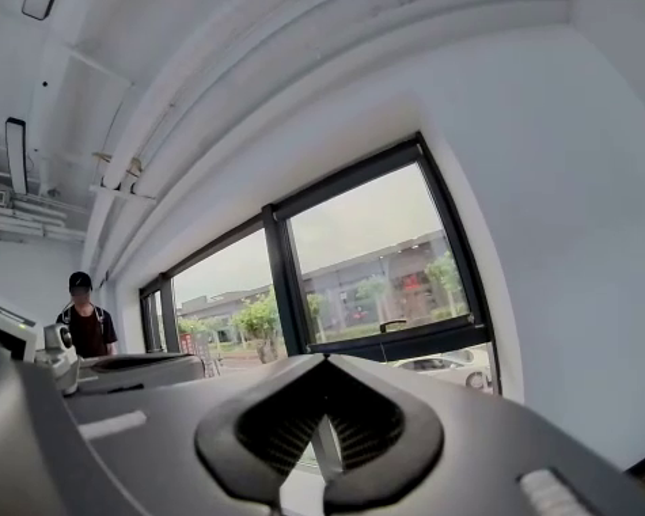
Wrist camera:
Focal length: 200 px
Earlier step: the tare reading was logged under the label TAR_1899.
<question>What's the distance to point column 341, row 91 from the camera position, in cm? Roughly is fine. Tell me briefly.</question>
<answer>Roughly 68 cm from the viewpoint.</answer>
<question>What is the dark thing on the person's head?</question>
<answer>A cap</answer>
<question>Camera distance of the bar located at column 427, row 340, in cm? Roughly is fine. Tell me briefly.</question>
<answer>Close to 75 cm.</answer>
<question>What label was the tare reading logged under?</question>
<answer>The tare reading was logged under TAR_1899.</answer>
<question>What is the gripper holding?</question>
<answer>Nothing that can be seen</answer>
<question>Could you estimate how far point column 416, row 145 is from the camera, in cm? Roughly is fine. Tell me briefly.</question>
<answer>Estimated at 81 cm.</answer>
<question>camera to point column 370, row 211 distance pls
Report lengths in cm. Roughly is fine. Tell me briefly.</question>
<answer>Roughly 96 cm.</answer>
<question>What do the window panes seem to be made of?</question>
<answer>They seem to be made of clear glass.</answer>
